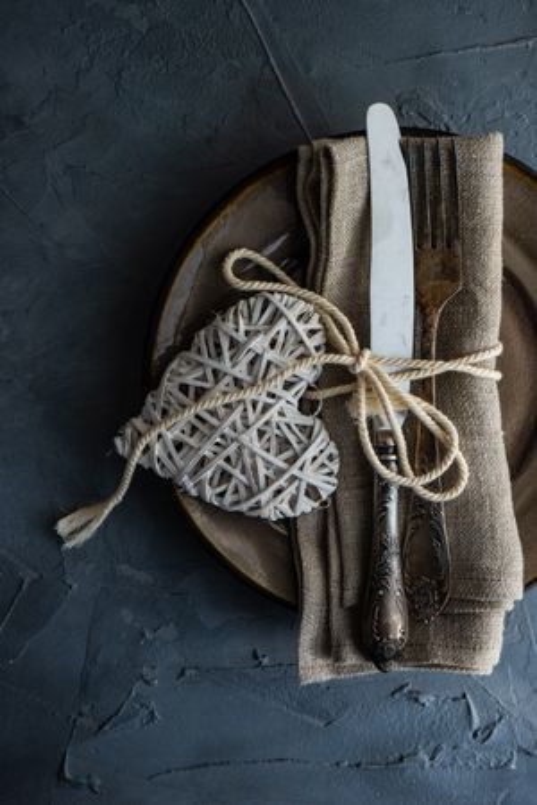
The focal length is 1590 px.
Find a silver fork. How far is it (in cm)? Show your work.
Pixel: (432, 303)
Edges: (425, 621), (435, 138)
Size in the image = sqrt((435 - 425)^2 + (621 - 138)^2) = 483 px
Physical size ≈ 20.5 cm
Distance = focal length * physical size / size in the image = 1590 * 20.5 / 483 = 67.5 cm
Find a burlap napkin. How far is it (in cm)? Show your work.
Pixel: (455, 398)
Edges: (364, 140), (417, 666)
Size in the image = sqrt((417 - 364)^2 + (666 - 140)^2) = 529 px
Physical size ≈ 22.6 cm
Distance = focal length * physical size / size in the image = 1590 * 22.6 / 529 = 67.9 cm
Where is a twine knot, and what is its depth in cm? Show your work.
Pixel: (360, 403)
Edges: (59, 521), (496, 371)
Size in the image = sqrt((496 - 59)^2 + (521 - 371)^2) = 462 px
Physical size ≈ 19.3 cm
Distance = focal length * physical size / size in the image = 1590 * 19.3 / 462 = 66.4 cm
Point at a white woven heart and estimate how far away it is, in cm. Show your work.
Pixel: (253, 428)
Edges: (235, 510), (256, 294)
Size in the image = sqrt((256 - 235)^2 + (510 - 294)^2) = 217 px
Physical size ≈ 9.1 cm
Distance = focal length * physical size / size in the image = 1590 * 9.1 / 217 = 66.7 cm
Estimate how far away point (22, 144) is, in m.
0.72
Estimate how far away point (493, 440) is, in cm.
67.8
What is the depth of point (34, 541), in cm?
73.1
